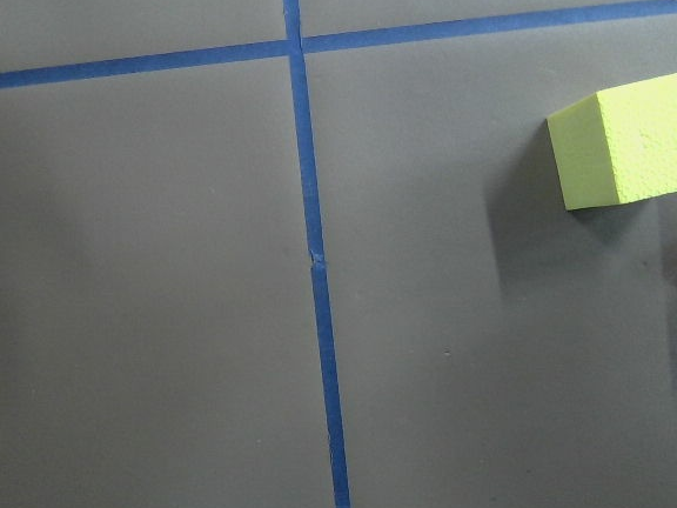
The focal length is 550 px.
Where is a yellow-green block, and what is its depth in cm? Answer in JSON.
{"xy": [612, 139], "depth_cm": 28.0}
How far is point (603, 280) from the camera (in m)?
0.35
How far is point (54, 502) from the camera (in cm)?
35.7
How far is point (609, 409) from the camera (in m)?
0.35
